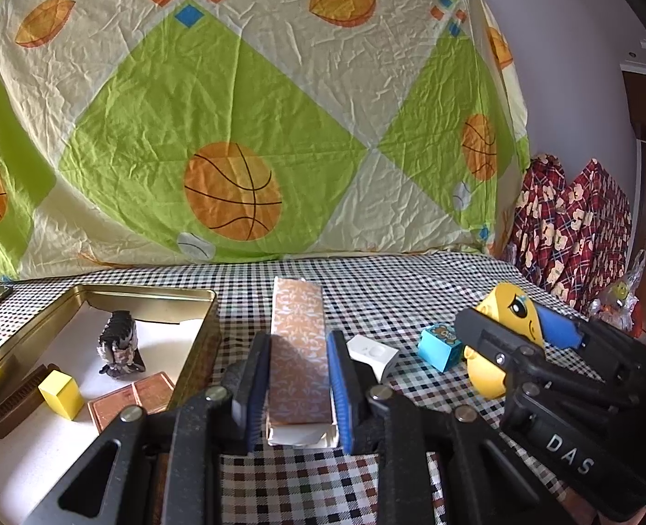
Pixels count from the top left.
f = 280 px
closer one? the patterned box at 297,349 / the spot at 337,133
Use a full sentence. From the camera's viewpoint, the closer of the patterned box at 297,349 and the spot at 337,133 is the patterned box at 297,349.
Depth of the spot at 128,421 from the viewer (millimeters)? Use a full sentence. The distance from the camera to the spot at 128,421 is 57mm.
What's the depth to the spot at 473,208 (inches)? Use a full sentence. The z-distance from the camera to the spot at 473,208 is 23.4in.
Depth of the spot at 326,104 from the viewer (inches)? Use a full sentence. The spot at 326,104 has a depth from the camera of 16.3in.
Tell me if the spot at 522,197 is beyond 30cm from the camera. Yes.
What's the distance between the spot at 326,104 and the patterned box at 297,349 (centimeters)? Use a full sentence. The spot at 326,104 and the patterned box at 297,349 sit about 42.3cm from each other.
